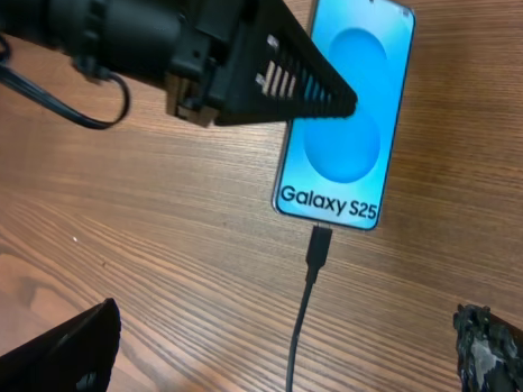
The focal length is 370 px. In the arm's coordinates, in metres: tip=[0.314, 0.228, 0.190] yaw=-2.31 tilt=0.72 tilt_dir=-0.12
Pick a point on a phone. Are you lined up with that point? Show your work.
Phone: pixel (329, 190)
Where the gripper would land if lowered vertically: (411, 268)
Offset right in the picture ≈ -0.033 m
Offset up in the picture ≈ 0.051 m
Picture right, in the arm's axes = (cos(yaw), sin(yaw)) = (cos(-2.31), sin(-2.31)) = (-0.674, -0.739)
Picture up, in the arm's axes = (-sin(yaw), cos(yaw)) = (0.739, -0.674)
Move = offset right × picture right + offset up × picture up = -0.033 × (-0.674, -0.739) + 0.051 × (0.739, -0.674) = (0.060, -0.010) m
Goal = tip + move = (0.314, 0.228) + (0.060, -0.010) = (0.374, 0.218) m
Length of the move = √(0.060² + (-0.010)²) = 0.061 m
Lined up (within 0.02 m)? 0.061 ≥ 0.02, so no
